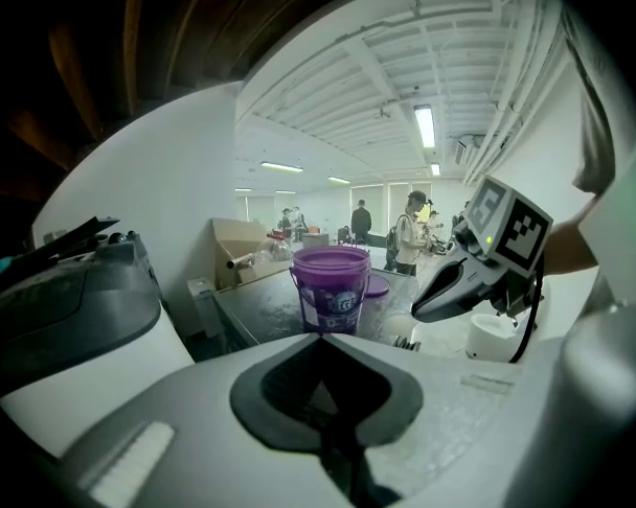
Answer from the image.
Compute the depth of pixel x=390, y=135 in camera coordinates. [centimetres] It's roughly 227.0 centimetres from the lens.
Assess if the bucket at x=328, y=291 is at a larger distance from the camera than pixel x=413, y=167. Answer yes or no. No.
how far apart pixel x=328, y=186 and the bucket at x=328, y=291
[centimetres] It comes to 478.6 centimetres.
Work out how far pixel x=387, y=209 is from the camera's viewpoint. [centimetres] Somewhere near 460.1 centimetres.
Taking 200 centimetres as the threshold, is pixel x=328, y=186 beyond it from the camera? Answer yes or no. Yes.
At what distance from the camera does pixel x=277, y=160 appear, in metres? That's 3.415 metres.
